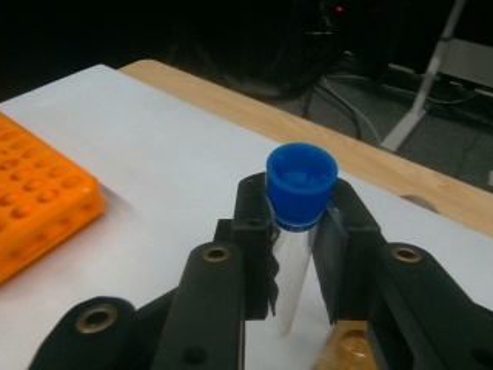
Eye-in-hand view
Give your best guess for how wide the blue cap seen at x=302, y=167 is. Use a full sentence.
The width across the blue cap seen at x=302, y=167 works out to 1.3 cm.
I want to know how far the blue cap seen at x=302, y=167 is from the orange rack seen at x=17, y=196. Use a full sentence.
Measured in 3D, the distance from the blue cap seen at x=302, y=167 to the orange rack seen at x=17, y=196 is 30.9 cm.
